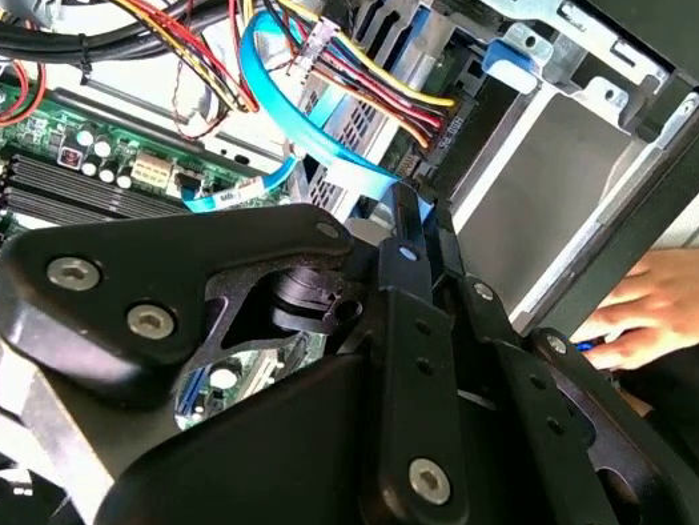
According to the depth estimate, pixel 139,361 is 6.7 centimetres from the camera.
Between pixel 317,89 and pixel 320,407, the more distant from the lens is pixel 317,89.
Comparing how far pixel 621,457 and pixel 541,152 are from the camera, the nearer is pixel 621,457.
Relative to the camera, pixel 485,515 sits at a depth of 7.1 centimetres.
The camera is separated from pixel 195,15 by 22.1 centimetres.
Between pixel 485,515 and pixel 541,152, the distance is 21.5 centimetres.
